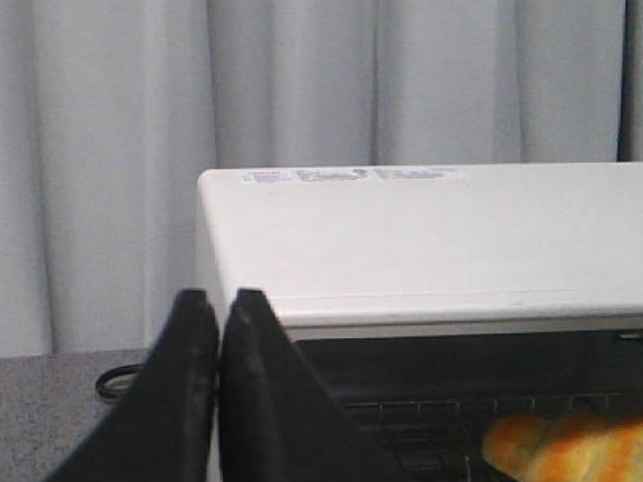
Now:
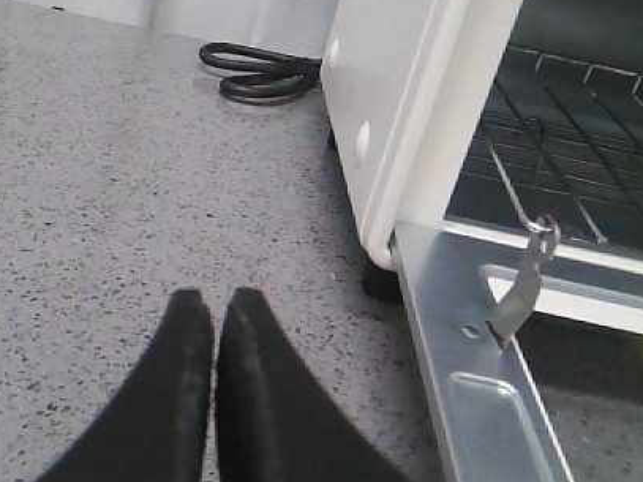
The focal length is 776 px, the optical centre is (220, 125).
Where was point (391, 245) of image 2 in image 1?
out of view
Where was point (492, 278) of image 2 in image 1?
out of view
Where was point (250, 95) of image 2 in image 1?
hidden
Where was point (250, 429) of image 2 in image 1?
on the gripper
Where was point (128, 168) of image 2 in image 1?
out of view
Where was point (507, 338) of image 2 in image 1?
out of view
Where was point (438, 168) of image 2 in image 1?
out of view
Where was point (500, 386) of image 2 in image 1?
out of view
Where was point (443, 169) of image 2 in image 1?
out of view
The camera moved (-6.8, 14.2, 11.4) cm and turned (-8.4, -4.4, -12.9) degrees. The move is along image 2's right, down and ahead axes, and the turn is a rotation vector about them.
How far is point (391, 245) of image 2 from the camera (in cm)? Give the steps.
Match in image 1: out of view, so can't triangulate
Depth by eye ≈ 28.3 cm
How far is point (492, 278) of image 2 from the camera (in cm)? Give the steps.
Match in image 1: out of view, so can't triangulate
Depth by eye ≈ 26.8 cm
